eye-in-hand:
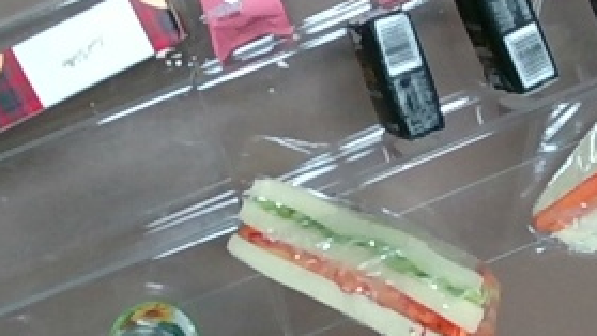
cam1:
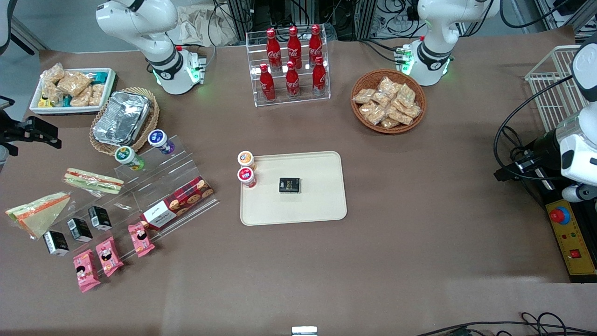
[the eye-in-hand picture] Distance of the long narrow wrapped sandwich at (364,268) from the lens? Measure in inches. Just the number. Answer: 15.9
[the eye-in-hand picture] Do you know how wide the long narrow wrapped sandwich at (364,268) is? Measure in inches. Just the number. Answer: 2.1
